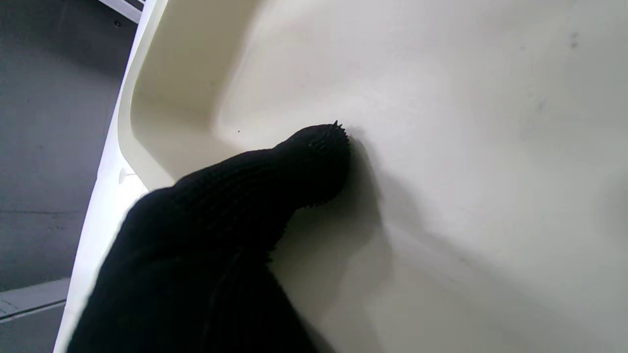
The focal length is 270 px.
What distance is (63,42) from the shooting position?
1766 millimetres

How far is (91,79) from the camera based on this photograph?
6.439 ft

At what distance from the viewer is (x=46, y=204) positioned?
1992mm

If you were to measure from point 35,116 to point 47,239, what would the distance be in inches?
38.17

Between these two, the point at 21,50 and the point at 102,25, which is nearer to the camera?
the point at 21,50

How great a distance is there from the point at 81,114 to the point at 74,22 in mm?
622

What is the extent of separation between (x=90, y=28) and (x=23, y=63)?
0.488 meters

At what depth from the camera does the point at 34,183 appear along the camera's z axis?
6.156 feet

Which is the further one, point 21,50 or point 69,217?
point 69,217

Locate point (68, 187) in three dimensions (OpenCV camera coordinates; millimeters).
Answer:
(-1862, 57, 2073)

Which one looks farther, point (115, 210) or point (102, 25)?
point (102, 25)

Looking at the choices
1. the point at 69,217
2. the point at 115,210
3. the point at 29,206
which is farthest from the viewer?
the point at 69,217

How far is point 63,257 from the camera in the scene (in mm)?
2221

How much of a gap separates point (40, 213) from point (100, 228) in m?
2.080

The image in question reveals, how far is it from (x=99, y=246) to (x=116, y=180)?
14.7cm

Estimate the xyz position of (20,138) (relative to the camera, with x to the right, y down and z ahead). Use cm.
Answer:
(-188.1, -27.7, 172.3)

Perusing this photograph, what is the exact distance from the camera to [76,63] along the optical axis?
6.098 ft

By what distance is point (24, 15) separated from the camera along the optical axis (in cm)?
155.7

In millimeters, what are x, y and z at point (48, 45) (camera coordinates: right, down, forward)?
(-1679, -875, 1702)

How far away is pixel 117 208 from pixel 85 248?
0.449 ft

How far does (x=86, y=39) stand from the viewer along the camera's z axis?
1867mm

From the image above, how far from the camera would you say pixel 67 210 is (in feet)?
6.979

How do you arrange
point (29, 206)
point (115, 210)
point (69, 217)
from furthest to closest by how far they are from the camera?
point (69, 217)
point (29, 206)
point (115, 210)
